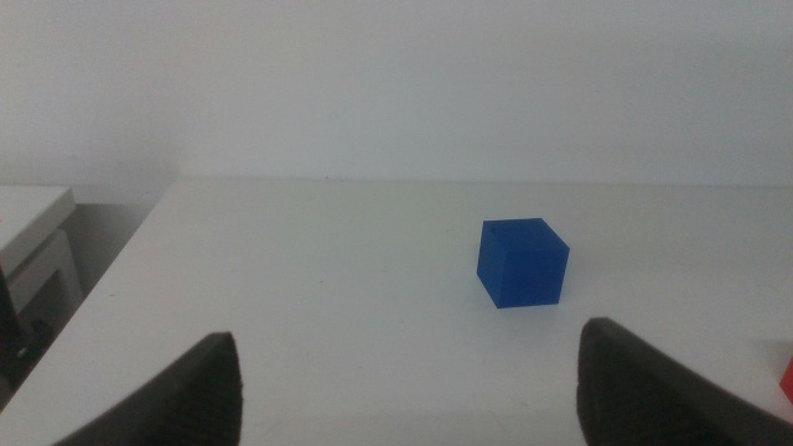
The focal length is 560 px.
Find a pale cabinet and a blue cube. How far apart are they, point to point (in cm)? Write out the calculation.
Pale cabinet: pixel (31, 236), depth ≈ 55.8 cm
Blue cube: pixel (523, 262), depth ≈ 42.2 cm
Gap across the image ≈ 45.7 cm
Depth gap = 55.8 - 42.2 = 13.6 cm
Total distance = sqrt(gap across the image^2 + depth gap^2) = sqrt(45.7^2 + 13.6^2) = 47.7 cm
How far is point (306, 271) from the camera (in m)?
0.488
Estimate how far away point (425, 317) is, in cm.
43.3
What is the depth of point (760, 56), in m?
0.614
